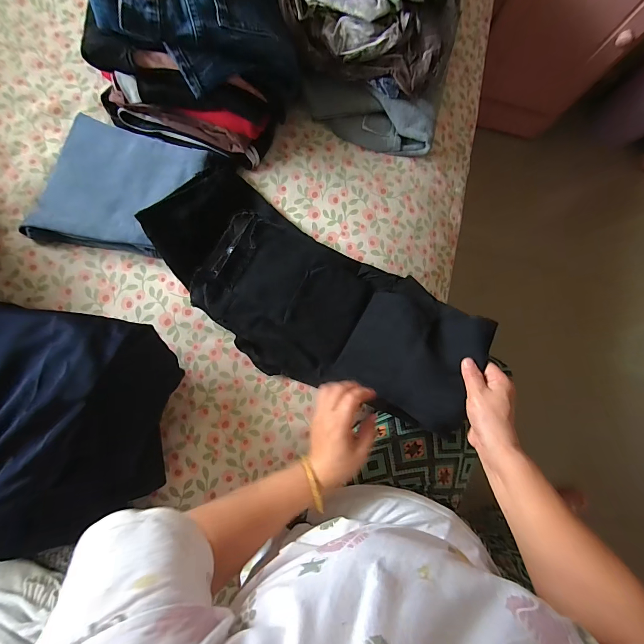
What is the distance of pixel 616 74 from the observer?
0.936m

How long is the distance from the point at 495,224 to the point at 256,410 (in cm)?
154.0

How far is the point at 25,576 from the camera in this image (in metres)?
0.349

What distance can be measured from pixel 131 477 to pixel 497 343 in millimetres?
2175

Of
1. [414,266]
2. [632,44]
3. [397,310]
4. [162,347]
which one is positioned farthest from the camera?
[632,44]

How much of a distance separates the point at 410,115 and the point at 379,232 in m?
0.205

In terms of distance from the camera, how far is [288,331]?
19.56 inches

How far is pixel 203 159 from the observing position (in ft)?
1.659

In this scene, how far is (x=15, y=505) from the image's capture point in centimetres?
32.0

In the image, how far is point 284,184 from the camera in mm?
559

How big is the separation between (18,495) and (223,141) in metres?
0.525

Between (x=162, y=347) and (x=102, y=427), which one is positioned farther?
(x=162, y=347)

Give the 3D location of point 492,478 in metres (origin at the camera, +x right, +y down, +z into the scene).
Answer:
(0.199, 0.182, 0.378)

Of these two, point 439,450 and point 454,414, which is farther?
point 439,450

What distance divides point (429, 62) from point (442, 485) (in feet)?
2.093

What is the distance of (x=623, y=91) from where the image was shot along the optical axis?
0.952 metres

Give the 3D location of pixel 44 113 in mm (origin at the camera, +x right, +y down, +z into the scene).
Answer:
(-455, -342, 534)

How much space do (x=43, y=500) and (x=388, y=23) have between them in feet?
2.521

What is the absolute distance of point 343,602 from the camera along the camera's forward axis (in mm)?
198

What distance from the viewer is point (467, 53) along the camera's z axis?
62.9 cm

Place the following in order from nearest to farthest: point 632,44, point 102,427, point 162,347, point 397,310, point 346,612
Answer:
point 346,612 < point 102,427 < point 162,347 < point 397,310 < point 632,44

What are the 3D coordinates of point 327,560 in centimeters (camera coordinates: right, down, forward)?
(0.4, 17.4, 23.7)

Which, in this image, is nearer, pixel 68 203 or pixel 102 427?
pixel 102 427
